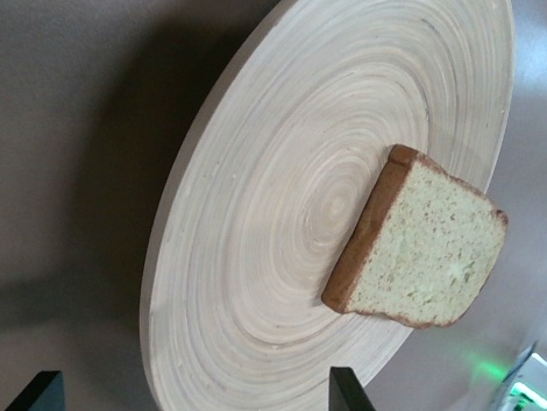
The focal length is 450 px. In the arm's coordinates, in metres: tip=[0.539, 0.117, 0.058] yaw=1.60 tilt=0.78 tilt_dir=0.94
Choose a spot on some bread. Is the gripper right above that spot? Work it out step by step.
Bread: pixel (418, 257)
Spot straight below the gripper: (160, 335)
Offset right in the image: about 0.199 m
Offset up in the image: about -0.055 m, after correcting for the viewing angle (in raw pixels, the point is above the landing spot)
Image right, in the arm's axes = (cos(yaw), sin(yaw)) = (cos(1.60), sin(1.60)) = (-0.029, 1.000)
Image up, in the arm's axes = (-sin(yaw), cos(yaw)) = (-1.000, -0.029)
Move = offset right * image right + offset up * image up = 0.199 * (-0.029, 1.000) + (-0.055) * (-1.000, -0.029) = (0.049, 0.201) m
Goal = tip + move = (0.539, 0.117) + (0.049, 0.201) = (0.588, 0.318) m
Distance to move = sqrt(0.049^2 + 0.201^2) = 0.207 m
Lined up (within 0.02 m)? 0.207 >= 0.02, so no
